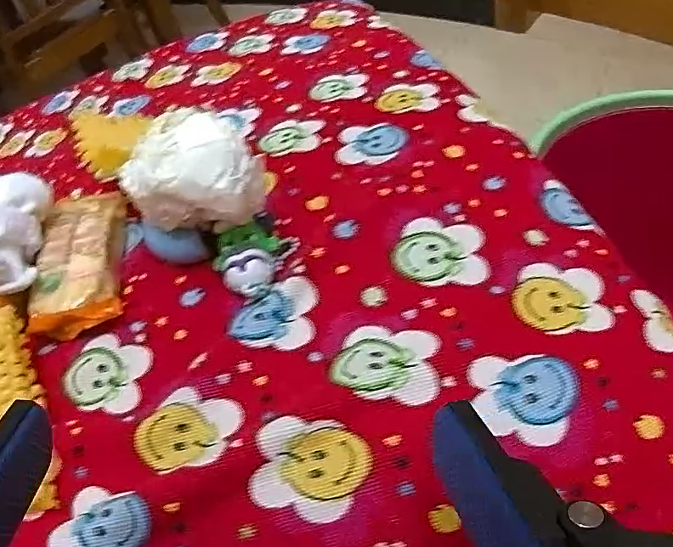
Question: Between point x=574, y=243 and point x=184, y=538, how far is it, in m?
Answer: My estimate is 0.186 m.

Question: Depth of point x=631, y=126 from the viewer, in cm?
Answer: The camera is 33.5 cm from point x=631, y=126.

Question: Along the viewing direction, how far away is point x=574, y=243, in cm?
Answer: Roughly 20.7 cm from the viewpoint.

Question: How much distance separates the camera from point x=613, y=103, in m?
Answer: 0.329 m or so.

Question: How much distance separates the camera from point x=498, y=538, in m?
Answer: 0.081 m from the camera.

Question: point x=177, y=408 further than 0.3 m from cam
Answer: no

